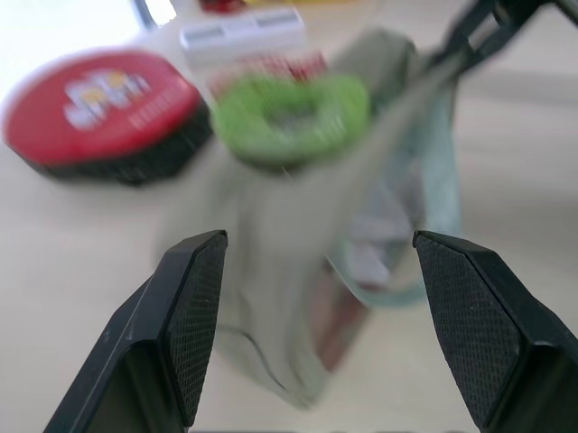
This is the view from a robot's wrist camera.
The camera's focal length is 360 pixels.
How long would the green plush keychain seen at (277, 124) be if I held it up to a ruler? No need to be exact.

Approx. 7 cm

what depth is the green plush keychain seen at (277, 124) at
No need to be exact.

Approx. 17 cm

